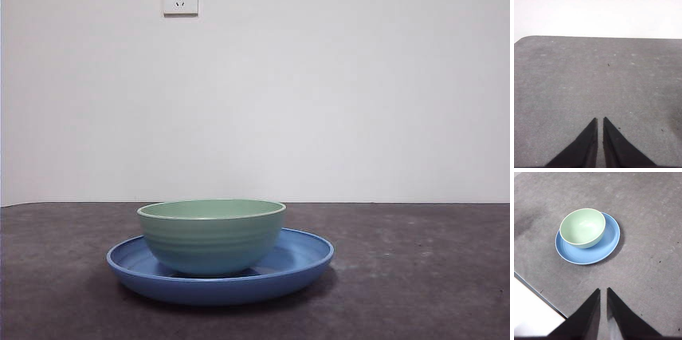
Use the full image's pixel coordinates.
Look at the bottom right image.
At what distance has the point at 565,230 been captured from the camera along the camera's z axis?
1.547 ft

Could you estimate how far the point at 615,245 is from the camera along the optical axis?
44.5cm

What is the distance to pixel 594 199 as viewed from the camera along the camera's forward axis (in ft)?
1.91

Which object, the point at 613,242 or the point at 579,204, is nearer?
the point at 613,242

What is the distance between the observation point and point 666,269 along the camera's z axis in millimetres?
401

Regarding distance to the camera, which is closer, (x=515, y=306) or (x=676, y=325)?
(x=676, y=325)

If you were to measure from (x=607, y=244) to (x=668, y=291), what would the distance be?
0.670 feet

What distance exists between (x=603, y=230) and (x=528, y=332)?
31.3cm

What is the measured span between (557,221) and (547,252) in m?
0.13

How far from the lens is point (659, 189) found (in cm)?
55.1

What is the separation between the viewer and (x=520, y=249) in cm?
52.1

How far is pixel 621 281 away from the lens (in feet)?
1.33

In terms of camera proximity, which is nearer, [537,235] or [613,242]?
[613,242]

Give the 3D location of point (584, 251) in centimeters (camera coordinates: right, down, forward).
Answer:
(-4.0, -1.3, 46.8)

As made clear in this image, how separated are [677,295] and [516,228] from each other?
555mm

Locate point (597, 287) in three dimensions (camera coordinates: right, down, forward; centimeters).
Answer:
(0.0, 8.2, 40.8)

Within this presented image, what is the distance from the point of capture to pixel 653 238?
45.3 cm
